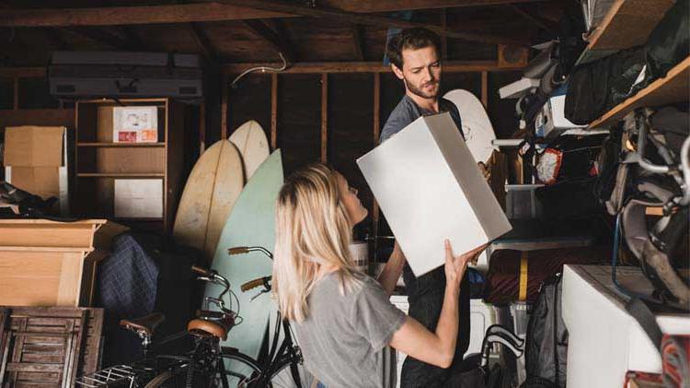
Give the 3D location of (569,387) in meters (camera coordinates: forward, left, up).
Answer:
(1.42, -0.57, -0.49)

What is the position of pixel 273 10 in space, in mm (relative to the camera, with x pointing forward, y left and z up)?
(3139, 396, 1017)

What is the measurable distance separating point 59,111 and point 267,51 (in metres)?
1.64

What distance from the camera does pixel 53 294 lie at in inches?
123

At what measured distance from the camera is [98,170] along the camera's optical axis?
4254 millimetres

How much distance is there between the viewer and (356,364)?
1.37 meters

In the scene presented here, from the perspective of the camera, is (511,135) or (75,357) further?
(511,135)

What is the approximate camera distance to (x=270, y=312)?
144 inches

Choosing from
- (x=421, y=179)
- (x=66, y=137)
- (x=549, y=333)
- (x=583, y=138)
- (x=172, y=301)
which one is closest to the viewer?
(x=421, y=179)

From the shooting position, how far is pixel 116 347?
3205 millimetres

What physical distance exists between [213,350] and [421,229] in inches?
62.9

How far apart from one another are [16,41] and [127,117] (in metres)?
1.29

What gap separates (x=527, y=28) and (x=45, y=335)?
3605 millimetres

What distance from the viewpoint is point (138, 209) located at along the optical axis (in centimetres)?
409

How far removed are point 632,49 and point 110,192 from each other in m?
3.65

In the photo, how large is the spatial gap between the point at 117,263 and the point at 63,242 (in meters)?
0.31

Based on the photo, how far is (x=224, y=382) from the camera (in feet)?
9.16

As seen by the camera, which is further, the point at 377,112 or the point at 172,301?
the point at 377,112

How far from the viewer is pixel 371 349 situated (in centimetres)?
137

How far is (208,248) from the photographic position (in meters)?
4.03

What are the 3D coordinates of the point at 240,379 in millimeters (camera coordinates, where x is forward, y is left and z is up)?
(2979, 550, -975)

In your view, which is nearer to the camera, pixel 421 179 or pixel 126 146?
pixel 421 179

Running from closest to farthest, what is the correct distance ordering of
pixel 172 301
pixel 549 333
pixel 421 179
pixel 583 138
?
pixel 421 179, pixel 549 333, pixel 583 138, pixel 172 301
